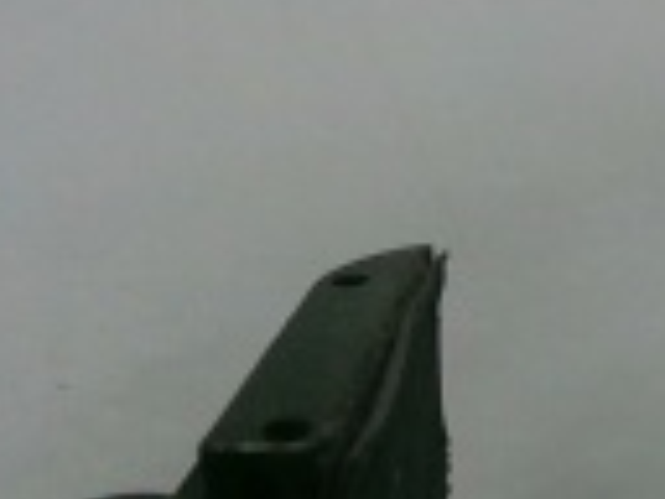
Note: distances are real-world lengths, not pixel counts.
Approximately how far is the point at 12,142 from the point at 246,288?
0.139ft

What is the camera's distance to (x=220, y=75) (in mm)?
174

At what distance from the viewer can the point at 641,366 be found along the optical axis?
138 millimetres

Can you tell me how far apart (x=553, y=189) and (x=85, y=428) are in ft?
0.218

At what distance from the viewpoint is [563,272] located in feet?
0.483

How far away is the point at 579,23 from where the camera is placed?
17.2 cm

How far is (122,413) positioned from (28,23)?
0.228ft

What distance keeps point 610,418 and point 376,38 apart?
2.80 inches

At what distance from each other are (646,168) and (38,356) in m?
0.082

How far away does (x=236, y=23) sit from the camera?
0.180 m

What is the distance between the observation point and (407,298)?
0.094 metres

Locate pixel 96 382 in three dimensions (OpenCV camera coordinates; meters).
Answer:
(-0.027, 0.016, 0.148)

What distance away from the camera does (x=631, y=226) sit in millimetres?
150

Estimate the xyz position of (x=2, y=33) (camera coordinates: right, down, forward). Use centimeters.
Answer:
(-4.7, -3.2, 18.4)

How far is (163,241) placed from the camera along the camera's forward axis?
0.159 meters

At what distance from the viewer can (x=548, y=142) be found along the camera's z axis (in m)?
0.160

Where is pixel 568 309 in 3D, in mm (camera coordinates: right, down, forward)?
(31, 8, 144)

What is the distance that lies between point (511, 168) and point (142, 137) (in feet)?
0.170
